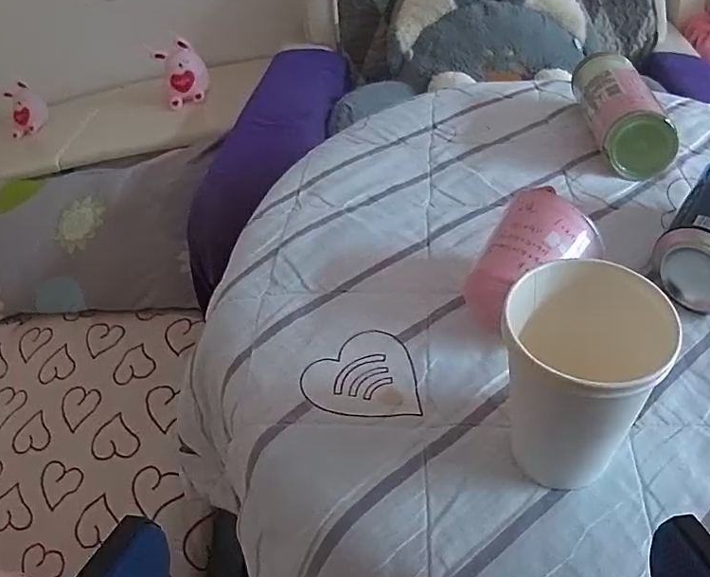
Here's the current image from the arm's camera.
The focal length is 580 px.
Input: Camera distance of the striped quilt at (419, 534)?
Options: 25 centimetres | 50 centimetres
Output: 25 centimetres
Input: Taking depth into account, what's the distance between the spot at (362, 505) and the striped quilt at (419, 534)?
Options: 3 centimetres | 7 centimetres
Output: 3 centimetres
Input: the depth at the pink-and-green can at (625, 124)?
Options: 40 centimetres | 171 centimetres | 105 centimetres | 65 centimetres
Output: 40 centimetres
Input: Depth to the spot at (404, 319), please.
Options: 17 centimetres | 34 centimetres
Output: 34 centimetres
Input: At what distance from the camera does the white paper cup at (577, 383) appear?
Options: 10 centimetres | 19 centimetres
Output: 19 centimetres
Input: From the camera's point of view, is the spot at (43, 228) more than 240 centimetres away?
Options: No | Yes
Output: No
Input: Distance from the pink-and-green can at (625, 124) to the spot at (43, 228)?
Options: 106 centimetres | 60 centimetres
Output: 106 centimetres
